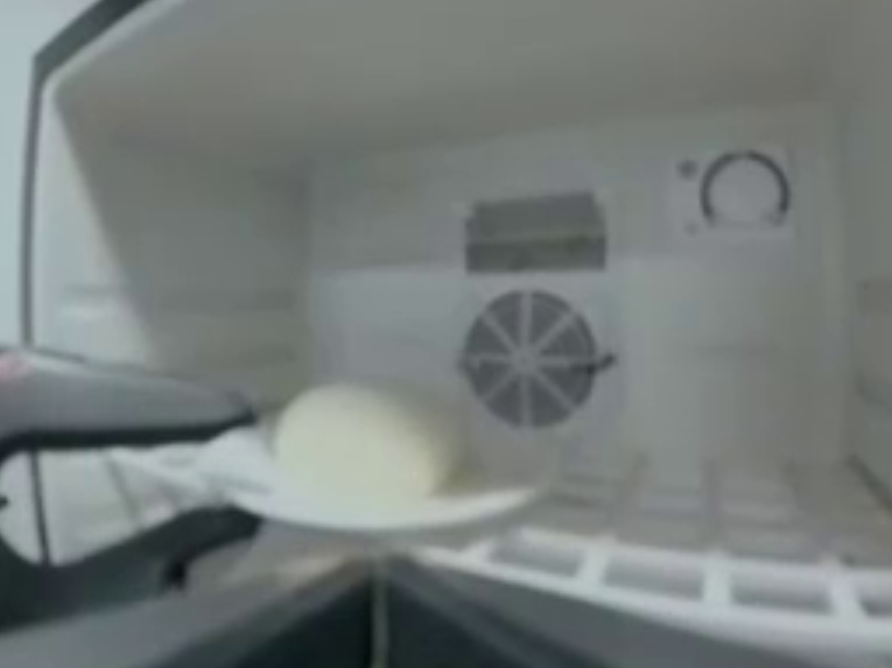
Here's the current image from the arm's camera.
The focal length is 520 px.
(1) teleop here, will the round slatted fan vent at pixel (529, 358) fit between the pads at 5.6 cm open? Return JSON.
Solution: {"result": false}
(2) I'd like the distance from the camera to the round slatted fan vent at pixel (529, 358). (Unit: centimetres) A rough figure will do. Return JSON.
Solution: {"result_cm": 30}
